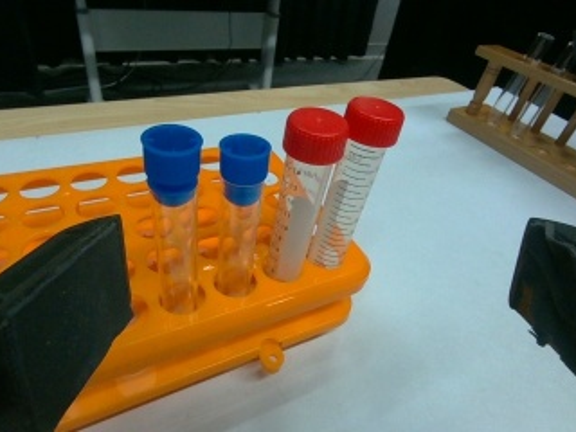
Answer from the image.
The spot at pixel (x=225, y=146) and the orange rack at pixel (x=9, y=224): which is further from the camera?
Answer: The orange rack at pixel (x=9, y=224)
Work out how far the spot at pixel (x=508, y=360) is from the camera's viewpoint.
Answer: 21.3cm
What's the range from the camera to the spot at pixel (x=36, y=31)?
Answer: 167.9cm
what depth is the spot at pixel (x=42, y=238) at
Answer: 16.9cm
